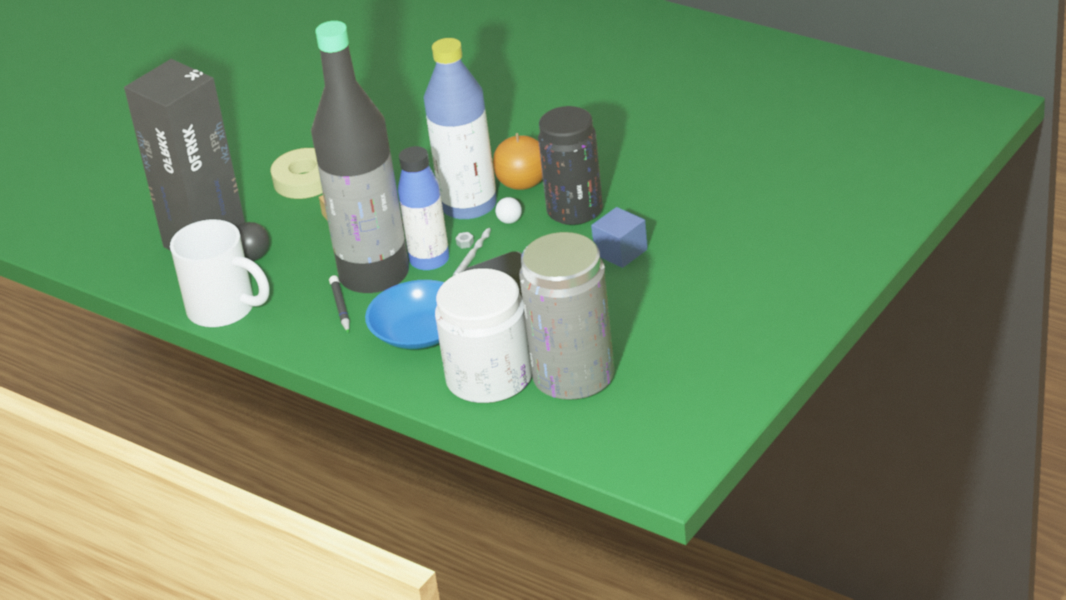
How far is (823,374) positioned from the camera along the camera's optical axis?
2.243 m

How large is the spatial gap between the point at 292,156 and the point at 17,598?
68.2cm

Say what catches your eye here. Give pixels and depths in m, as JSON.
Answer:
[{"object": "jar", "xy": [566, 316], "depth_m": 2.149}, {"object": "bowl", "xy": [406, 315], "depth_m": 2.346}]

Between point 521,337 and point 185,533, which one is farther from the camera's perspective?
point 521,337

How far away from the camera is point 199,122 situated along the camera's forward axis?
2.368 meters

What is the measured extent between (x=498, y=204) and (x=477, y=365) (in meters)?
0.309

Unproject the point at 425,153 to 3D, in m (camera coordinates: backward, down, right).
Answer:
(-2.345, -0.151, -0.112)

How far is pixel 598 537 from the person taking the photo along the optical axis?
3.394 m

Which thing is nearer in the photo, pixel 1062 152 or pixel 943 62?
pixel 943 62

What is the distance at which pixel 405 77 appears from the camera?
8.920ft

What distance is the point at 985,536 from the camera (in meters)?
3.013

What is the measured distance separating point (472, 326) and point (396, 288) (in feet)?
0.667

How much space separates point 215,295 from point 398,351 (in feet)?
0.668

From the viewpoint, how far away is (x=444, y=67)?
7.813ft

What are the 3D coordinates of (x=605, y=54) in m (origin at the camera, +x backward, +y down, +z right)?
(-2.716, -0.294, 0.086)

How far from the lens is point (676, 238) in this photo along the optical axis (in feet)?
7.912

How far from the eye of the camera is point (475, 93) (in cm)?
240.1

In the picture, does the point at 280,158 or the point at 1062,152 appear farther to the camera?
the point at 1062,152
